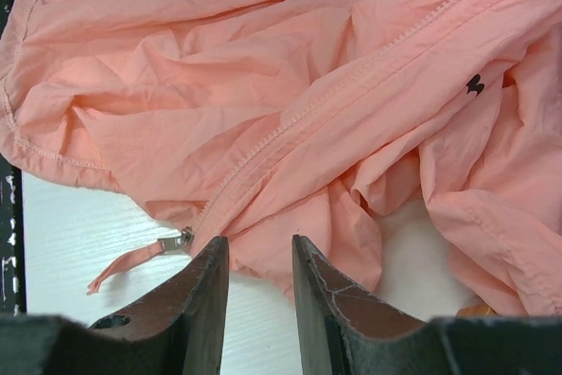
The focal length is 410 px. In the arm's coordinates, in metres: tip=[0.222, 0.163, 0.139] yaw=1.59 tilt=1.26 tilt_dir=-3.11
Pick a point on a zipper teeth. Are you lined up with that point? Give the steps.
Zipper teeth: at (437, 13)
Going straight down, the gripper lands at: (268, 294)
Offset right in the picture ≈ 0.097 m
Offset up in the picture ≈ 0.137 m
Picture right, in the arm's axes = (cos(yaw), sin(yaw)) = (cos(1.59), sin(1.59)) = (-0.019, 1.000)
Picture up, in the arm's axes = (-sin(yaw), cos(yaw)) = (-1.000, -0.019)
Move = offset right × picture right + offset up × picture up = 0.097 × (-0.019, 1.000) + 0.137 × (-1.000, -0.019) = (-0.139, 0.094) m
New position = tip + move = (0.222, 0.163) + (-0.139, 0.094) = (0.083, 0.257) m
Distance to move = √((-0.139)² + 0.094²) = 0.168 m
Lined up (within 0.02 m)? 0.168 ≥ 0.02, so no
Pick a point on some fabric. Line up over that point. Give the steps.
Fabric: at (270, 98)
Going straight down, the gripper lands at: (268, 294)
Offset right in the picture ≈ 0.002 m
Offset up in the picture ≈ 0.142 m
Picture right, in the arm's axes = (cos(yaw), sin(yaw)) = (cos(1.59), sin(1.59)) = (-0.019, 1.000)
Picture up, in the arm's axes = (-sin(yaw), cos(yaw)) = (-1.000, -0.019)
Move = offset right × picture right + offset up × picture up = 0.002 × (-0.019, 1.000) + 0.142 × (-1.000, -0.019) = (-0.142, -0.001) m
New position = tip + move = (0.222, 0.163) + (-0.142, -0.001) = (0.080, 0.162) m
Distance to move = √((-0.142)² + (-0.001)²) = 0.142 m
Lined up to begin with (within 0.02 m)? 0.142 ≥ 0.02, so no
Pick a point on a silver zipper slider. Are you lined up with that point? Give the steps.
Silver zipper slider: at (175, 243)
Going straight down, the gripper lands at: (268, 294)
Offset right in the picture ≈ -0.064 m
Offset up in the picture ≈ 0.034 m
Picture right, in the arm's axes = (cos(yaw), sin(yaw)) = (cos(1.59), sin(1.59)) = (-0.019, 1.000)
Picture up, in the arm's axes = (-sin(yaw), cos(yaw)) = (-1.000, -0.019)
Move = offset right × picture right + offset up × picture up = -0.064 × (-0.019, 1.000) + 0.034 × (-1.000, -0.019) = (-0.033, -0.065) m
New position = tip + move = (0.222, 0.163) + (-0.033, -0.065) = (0.189, 0.098) m
Distance to move = √((-0.033)² + (-0.065)²) = 0.073 m
Lined up (within 0.02 m)? 0.073 ≥ 0.02, so no
